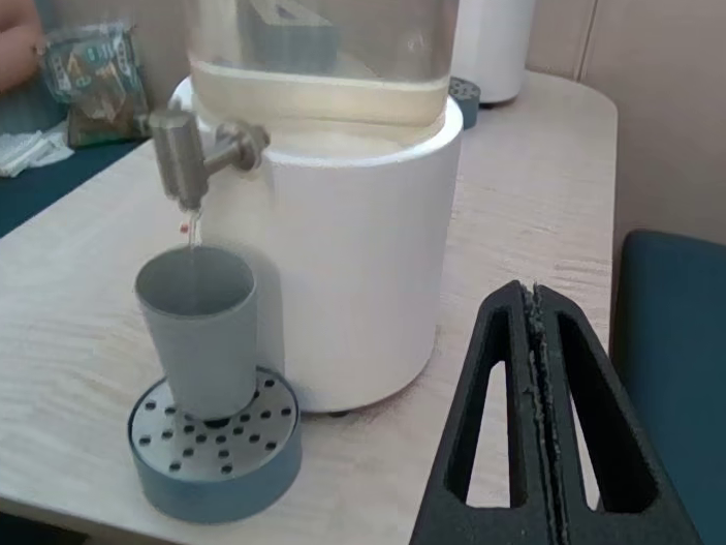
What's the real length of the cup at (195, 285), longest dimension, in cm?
12.5 cm
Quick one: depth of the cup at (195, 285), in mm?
478 mm
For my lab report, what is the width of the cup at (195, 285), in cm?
6.9 cm
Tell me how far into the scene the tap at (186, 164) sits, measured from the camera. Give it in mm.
394 mm
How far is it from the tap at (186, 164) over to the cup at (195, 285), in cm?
11.0 cm
